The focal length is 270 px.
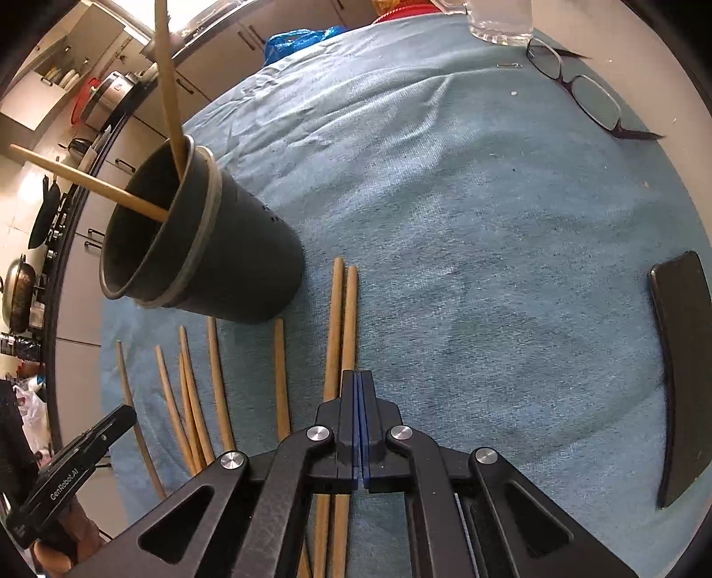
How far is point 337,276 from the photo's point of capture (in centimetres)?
15.6

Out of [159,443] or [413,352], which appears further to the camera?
[159,443]

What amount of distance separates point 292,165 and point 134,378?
272 millimetres

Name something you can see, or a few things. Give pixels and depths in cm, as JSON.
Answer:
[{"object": "dark cup", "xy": [232, 258], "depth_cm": 11.2}]

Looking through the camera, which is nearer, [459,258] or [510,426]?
[510,426]

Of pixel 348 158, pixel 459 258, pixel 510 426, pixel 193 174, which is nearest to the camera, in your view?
pixel 193 174

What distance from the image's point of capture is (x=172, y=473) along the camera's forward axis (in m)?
0.180

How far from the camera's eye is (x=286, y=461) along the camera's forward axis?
0.215ft

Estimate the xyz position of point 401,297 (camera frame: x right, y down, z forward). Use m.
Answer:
(0.026, -0.005, 0.143)

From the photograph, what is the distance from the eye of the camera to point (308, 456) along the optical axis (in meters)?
0.070

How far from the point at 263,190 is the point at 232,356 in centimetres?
13.0

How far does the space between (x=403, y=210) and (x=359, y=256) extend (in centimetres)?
3.8

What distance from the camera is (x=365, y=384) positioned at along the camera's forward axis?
107 millimetres

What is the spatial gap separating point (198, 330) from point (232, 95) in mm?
344

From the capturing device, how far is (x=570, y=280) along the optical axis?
110 millimetres

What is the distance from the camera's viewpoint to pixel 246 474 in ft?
0.203

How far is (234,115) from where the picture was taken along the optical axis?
257 mm

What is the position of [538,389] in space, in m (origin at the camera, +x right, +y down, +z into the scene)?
(0.093, 0.040, 0.108)
